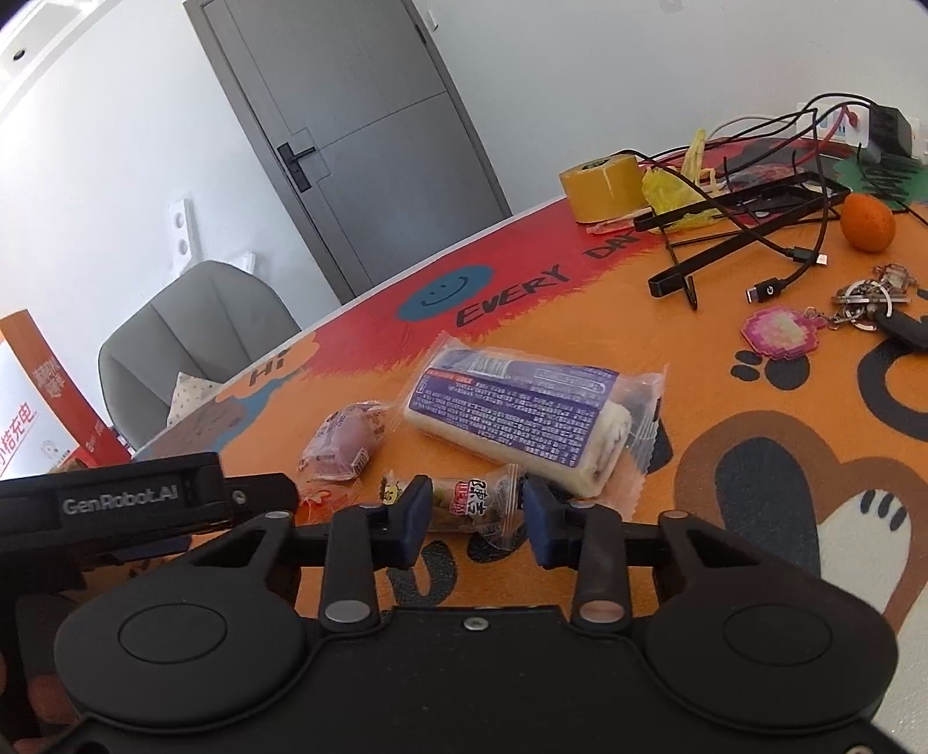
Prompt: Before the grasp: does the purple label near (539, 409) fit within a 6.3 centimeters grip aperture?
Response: yes

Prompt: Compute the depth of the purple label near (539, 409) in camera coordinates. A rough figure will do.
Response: 17 centimeters

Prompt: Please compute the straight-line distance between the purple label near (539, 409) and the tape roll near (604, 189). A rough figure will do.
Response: 28 centimeters

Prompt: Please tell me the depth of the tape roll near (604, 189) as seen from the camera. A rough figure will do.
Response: 36 centimeters

